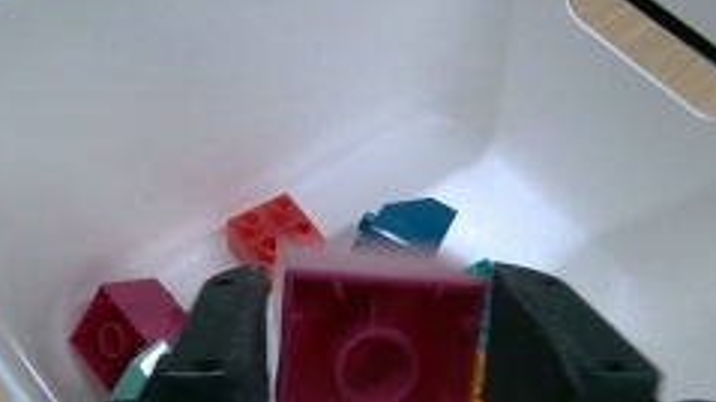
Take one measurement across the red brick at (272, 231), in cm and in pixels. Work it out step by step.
Real size: about 3.6 cm
Opposite edges: (232, 253), (306, 214)
Apparent size = sqrt((306 - 232)^2 + (253 - 214)^2) = 84 px
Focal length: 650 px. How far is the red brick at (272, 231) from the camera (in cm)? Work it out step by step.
Distance from the camera = focal length * real size / apparent size = 650 * 3.6 / 84 = 27.9 cm
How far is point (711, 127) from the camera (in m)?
0.252
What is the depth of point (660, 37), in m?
0.407
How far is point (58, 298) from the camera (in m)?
0.241
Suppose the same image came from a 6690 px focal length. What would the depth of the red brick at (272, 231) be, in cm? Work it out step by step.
Distance from the camera = focal length * real size / apparent size = 6690 * 3.6 / 84 = 286.7 cm
